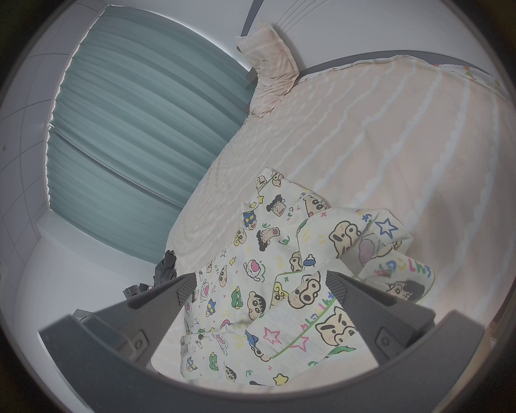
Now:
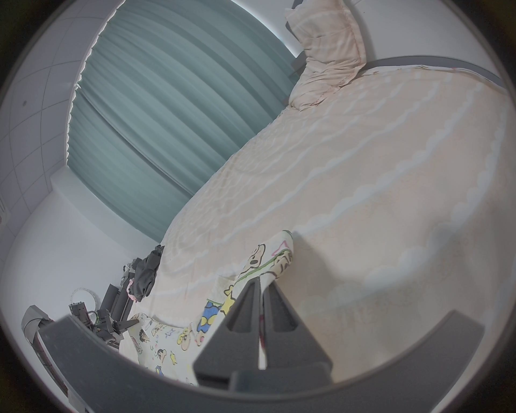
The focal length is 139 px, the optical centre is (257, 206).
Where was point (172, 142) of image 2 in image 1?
[154, 163]
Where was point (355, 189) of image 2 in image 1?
[288, 149]
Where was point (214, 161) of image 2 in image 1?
[197, 172]
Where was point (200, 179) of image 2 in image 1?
[186, 191]
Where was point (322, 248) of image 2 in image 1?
[280, 171]
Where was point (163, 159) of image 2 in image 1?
[149, 180]
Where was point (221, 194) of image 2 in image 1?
[218, 186]
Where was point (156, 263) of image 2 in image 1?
[172, 261]
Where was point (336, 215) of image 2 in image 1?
[282, 160]
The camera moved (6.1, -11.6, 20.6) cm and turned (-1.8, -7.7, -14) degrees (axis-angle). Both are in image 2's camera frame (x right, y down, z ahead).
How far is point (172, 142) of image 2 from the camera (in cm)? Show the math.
In image 1: (154, 163)
Lens distortion: too large to triangulate
Estimated depth ≈ 121.1 cm
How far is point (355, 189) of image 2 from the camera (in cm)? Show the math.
In image 1: (288, 149)
Lens distortion: too large to triangulate
Estimated depth ≈ 13.1 cm
